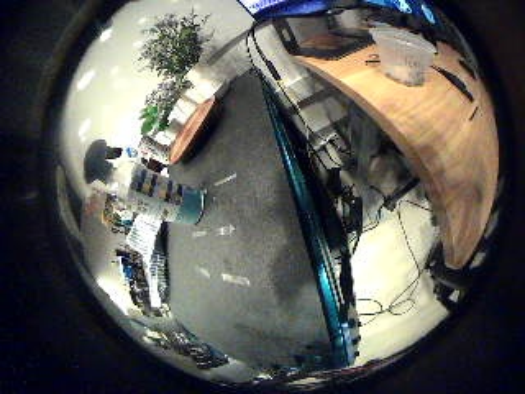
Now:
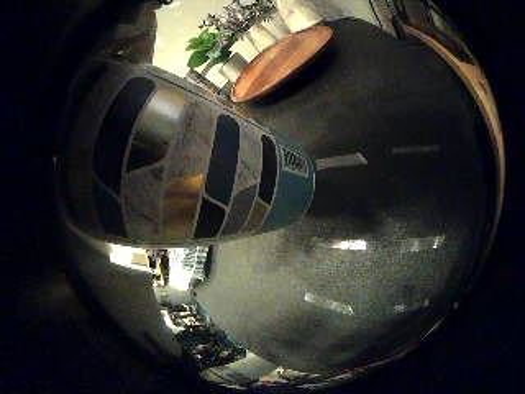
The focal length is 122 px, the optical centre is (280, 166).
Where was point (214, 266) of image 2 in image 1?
[169, 273]
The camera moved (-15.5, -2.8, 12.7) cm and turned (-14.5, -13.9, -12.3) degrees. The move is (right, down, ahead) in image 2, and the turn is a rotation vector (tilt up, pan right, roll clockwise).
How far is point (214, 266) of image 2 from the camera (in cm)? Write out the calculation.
Match in image 1: (169, 273)
Lens distortion: too large to triangulate
Depth ~ 16.5 cm
